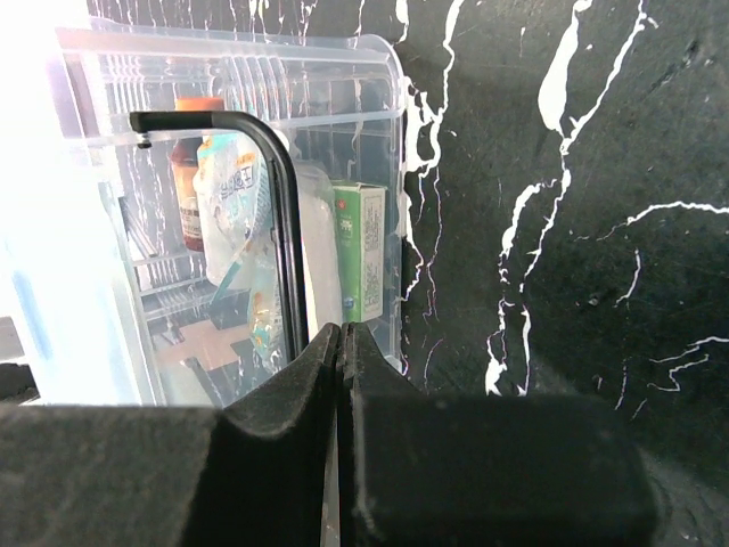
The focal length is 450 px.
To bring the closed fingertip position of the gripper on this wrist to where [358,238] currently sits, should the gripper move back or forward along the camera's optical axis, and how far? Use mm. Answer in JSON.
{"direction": "forward", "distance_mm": 32}

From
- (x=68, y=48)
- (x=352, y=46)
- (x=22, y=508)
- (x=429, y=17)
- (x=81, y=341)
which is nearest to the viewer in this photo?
(x=22, y=508)

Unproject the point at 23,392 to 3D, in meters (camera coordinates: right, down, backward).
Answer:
(-0.126, 0.042, -0.164)

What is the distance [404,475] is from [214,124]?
0.107m

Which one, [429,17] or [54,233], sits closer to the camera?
[54,233]

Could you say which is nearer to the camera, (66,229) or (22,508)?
(22,508)

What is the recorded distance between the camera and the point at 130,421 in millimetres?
32

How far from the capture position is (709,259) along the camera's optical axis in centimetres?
10.3

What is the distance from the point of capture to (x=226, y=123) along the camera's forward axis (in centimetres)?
11.5

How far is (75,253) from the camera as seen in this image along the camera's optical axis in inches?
4.35

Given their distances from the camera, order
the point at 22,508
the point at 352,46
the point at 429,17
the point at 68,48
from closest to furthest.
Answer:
the point at 22,508
the point at 68,48
the point at 429,17
the point at 352,46

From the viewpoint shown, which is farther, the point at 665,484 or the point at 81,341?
the point at 81,341

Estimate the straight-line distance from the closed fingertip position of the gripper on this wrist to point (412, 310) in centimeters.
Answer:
5.6

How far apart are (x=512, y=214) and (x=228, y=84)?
0.308ft

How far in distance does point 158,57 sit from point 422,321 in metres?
0.135

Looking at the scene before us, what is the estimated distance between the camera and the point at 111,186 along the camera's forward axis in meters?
0.108

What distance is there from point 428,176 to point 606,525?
151 millimetres

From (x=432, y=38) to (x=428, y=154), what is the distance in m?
0.039

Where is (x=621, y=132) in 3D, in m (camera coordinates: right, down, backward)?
(0.064, -0.036, -0.111)

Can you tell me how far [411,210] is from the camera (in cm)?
18.1

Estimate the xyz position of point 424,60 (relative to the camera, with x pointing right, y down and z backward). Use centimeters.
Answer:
(2.1, -7.6, -15.7)

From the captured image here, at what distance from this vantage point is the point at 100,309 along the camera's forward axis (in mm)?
118

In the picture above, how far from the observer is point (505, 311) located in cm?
15.5

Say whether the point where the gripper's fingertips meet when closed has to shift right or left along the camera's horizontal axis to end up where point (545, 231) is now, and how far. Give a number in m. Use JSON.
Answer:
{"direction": "right", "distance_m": 0.063}

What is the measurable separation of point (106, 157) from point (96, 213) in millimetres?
14

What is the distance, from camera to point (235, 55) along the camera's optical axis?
0.127 meters

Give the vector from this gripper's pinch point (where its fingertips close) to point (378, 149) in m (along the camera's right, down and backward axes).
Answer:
(0.013, -0.067, -0.027)
